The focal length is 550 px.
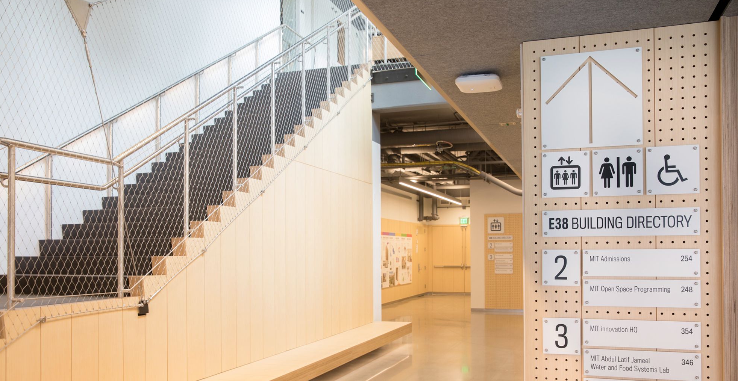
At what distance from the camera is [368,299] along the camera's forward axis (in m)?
8.59

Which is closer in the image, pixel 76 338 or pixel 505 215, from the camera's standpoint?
pixel 76 338

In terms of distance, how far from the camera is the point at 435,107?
8.91 m

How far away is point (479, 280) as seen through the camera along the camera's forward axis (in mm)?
12588

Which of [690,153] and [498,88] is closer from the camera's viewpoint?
[690,153]

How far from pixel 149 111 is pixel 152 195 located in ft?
4.09

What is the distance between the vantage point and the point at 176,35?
263 inches

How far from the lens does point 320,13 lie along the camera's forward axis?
10.1m

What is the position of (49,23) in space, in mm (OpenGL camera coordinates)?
(-2938, 1538, -4996)

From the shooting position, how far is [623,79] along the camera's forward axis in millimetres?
2682

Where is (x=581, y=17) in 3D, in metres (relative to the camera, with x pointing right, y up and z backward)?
(1.00, 0.81, -2.57)

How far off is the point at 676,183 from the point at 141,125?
5345 millimetres

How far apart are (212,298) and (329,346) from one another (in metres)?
2.09

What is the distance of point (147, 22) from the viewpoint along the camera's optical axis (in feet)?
20.2

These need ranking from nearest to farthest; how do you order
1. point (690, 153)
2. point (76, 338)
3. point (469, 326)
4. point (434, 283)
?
point (690, 153), point (76, 338), point (469, 326), point (434, 283)

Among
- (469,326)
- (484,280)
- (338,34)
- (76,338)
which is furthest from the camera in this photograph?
(484,280)

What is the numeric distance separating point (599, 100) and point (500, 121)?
7.39 feet

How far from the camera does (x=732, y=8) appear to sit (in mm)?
2414

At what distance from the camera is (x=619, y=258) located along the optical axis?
8.65 feet

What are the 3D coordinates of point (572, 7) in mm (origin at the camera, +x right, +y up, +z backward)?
(918, 824, -2460)

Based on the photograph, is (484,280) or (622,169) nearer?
(622,169)

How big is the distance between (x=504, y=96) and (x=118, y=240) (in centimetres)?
297

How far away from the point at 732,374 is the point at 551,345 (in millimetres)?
771
